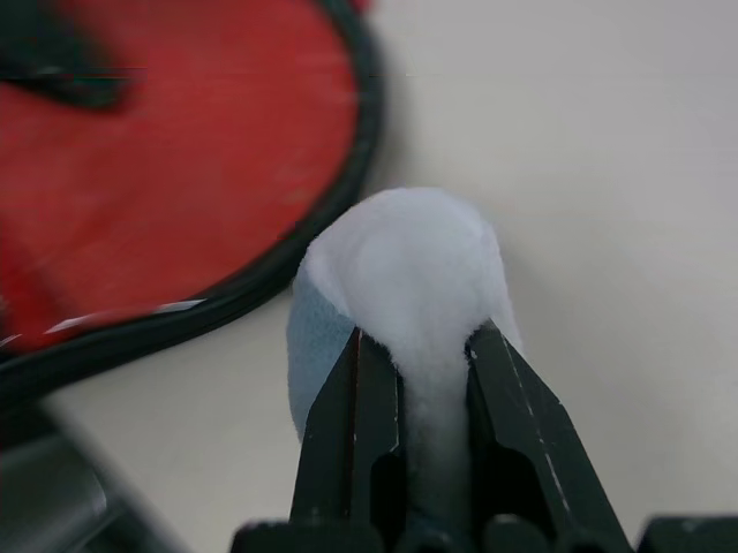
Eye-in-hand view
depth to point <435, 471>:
6.7 centimetres.
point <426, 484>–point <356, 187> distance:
13.1 centimetres.
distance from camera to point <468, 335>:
7.4 centimetres.
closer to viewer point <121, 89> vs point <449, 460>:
Point <449, 460>.
